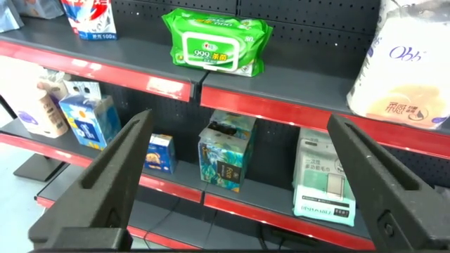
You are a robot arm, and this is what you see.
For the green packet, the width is 0.109 meters.
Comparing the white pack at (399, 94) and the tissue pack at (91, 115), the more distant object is the tissue pack.
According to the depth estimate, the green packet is 0.437 meters from the camera.
